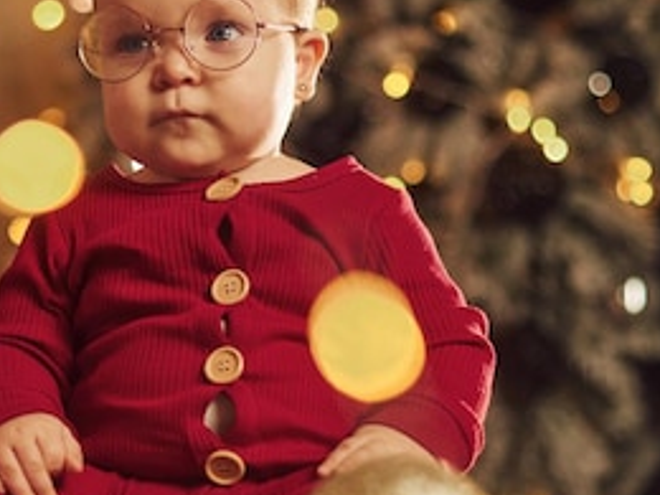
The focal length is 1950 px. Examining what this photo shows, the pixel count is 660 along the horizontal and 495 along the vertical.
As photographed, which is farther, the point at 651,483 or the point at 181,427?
the point at 651,483

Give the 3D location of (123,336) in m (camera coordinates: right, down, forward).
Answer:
(-0.14, 0.06, 1.34)

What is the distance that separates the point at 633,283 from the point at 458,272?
0.28 m

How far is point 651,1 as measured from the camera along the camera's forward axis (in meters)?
3.07

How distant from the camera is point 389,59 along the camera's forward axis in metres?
2.95

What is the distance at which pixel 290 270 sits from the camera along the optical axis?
4.40ft

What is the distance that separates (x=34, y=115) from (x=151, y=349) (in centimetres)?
213

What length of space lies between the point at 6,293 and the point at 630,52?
70.9 inches

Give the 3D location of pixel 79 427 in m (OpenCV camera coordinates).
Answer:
(-0.17, 0.13, 1.35)

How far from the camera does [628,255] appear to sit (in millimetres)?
2986

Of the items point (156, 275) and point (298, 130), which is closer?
point (156, 275)

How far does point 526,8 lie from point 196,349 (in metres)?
1.83

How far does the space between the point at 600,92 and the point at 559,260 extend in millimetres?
285

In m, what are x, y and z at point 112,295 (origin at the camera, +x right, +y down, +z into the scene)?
(-0.15, 0.03, 1.37)

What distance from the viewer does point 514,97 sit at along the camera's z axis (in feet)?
9.79

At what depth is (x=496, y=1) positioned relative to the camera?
3.04 metres

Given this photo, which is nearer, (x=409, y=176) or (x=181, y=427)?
(x=181, y=427)

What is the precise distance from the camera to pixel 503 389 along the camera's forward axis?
295cm

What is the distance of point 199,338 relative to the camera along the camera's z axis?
1.32 metres

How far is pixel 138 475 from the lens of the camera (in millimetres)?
1300

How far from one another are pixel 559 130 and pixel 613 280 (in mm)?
240
